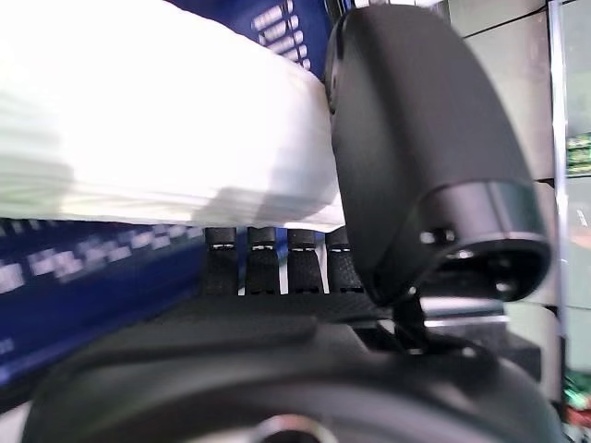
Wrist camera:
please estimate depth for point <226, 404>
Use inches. 1.6 inches.
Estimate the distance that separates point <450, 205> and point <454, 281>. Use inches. 0.7 inches.
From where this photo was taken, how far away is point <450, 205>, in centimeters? 4.5 centimeters.
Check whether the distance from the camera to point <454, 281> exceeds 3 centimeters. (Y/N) Y.
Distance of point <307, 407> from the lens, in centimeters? 4.0 centimeters.
